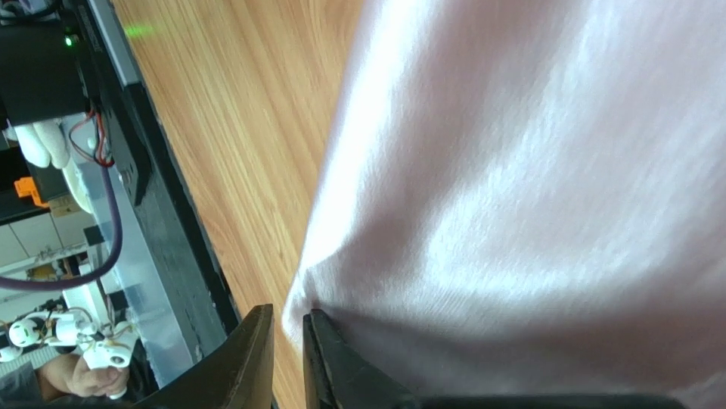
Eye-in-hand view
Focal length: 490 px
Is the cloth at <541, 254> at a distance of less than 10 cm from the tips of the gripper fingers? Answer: Yes
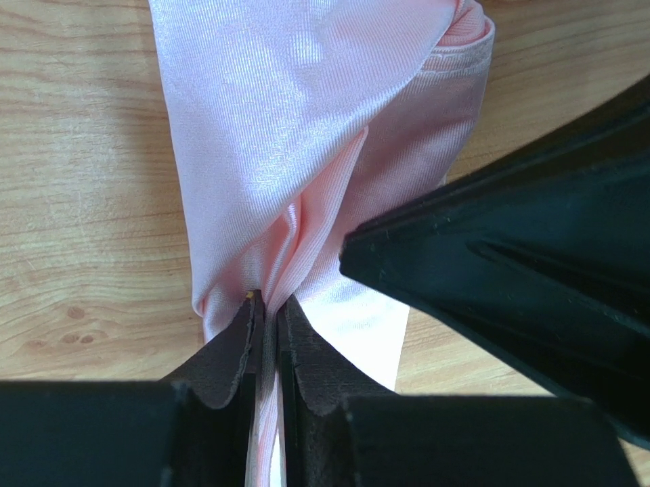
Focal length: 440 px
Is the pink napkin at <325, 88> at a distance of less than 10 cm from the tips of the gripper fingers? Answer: Yes
